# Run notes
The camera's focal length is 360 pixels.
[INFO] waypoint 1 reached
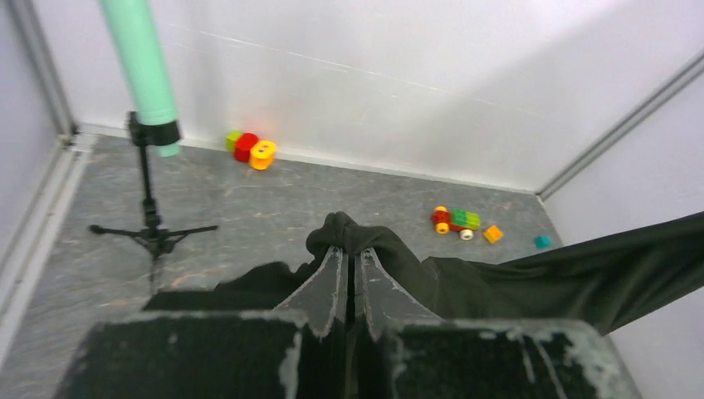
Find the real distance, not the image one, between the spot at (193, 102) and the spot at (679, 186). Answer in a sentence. The vector from the spot at (193, 102) to the spot at (679, 186) has a length of 1018 mm.
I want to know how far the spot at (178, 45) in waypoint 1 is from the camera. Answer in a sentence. The distance from the camera to the spot at (178, 45) in waypoint 1 is 594 mm.
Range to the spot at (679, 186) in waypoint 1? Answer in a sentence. The z-distance from the camera to the spot at (679, 186) in waypoint 1 is 757 mm.
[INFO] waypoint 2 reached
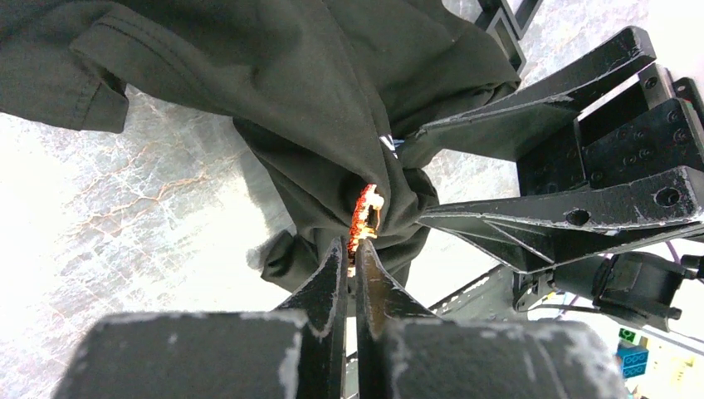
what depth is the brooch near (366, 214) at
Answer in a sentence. The camera sees the brooch near (366, 214) at a depth of 150 mm.
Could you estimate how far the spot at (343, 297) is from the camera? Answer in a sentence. The distance from the camera to the spot at (343, 297) comes out to 86 mm.
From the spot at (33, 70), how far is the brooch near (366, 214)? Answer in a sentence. Between the spot at (33, 70) and the brooch near (366, 214), the distance is 169 mm.
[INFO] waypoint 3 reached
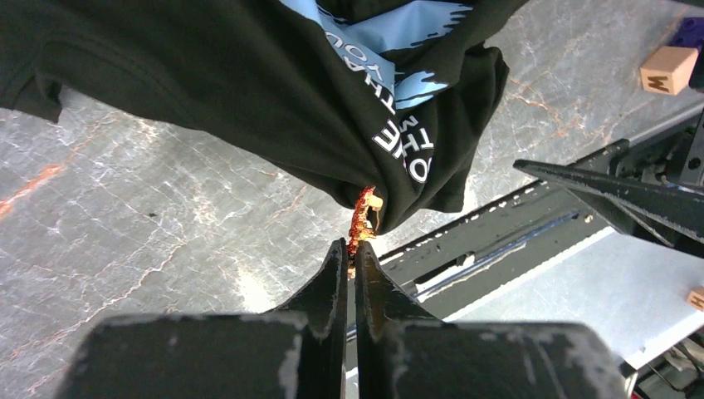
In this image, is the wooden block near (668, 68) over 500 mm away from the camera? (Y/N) N
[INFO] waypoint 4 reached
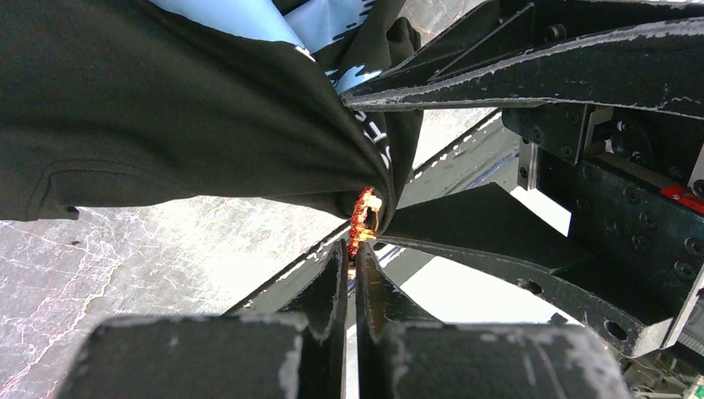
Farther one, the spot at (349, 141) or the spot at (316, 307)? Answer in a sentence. Ranking the spot at (349, 141) and the spot at (316, 307) by depth, the farther comes out as the spot at (349, 141).
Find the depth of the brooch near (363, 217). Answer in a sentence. Judging by eye, the brooch near (363, 217) is 146 mm from the camera.
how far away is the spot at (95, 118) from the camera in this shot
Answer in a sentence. The camera depth at the spot at (95, 118) is 179 mm.
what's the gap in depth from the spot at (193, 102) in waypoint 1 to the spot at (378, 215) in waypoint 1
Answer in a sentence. The spot at (378, 215) in waypoint 1 sits deeper in the scene than the spot at (193, 102) in waypoint 1, by 107 mm.
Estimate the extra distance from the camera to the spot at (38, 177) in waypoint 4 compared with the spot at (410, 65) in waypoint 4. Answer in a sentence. The depth offset of the spot at (38, 177) in waypoint 4 relative to the spot at (410, 65) in waypoint 4 is 38 mm.
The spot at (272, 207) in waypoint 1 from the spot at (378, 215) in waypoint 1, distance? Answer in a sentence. The spot at (272, 207) in waypoint 1 and the spot at (378, 215) in waypoint 1 sit about 231 mm from each other.
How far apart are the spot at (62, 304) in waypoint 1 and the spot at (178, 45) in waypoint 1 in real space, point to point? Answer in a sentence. As the crow flies, the spot at (62, 304) in waypoint 1 to the spot at (178, 45) in waypoint 1 is 432 mm.
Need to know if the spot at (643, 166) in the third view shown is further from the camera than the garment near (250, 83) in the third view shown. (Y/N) Y
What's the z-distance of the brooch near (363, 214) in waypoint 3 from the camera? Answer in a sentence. The photo places the brooch near (363, 214) in waypoint 3 at a depth of 144 mm.
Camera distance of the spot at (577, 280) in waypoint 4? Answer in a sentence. Judging by eye, the spot at (577, 280) in waypoint 4 is 138 mm from the camera.
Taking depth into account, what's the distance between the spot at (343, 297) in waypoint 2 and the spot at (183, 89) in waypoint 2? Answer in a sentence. The direct distance between the spot at (343, 297) in waypoint 2 and the spot at (183, 89) in waypoint 2 works out to 146 mm.
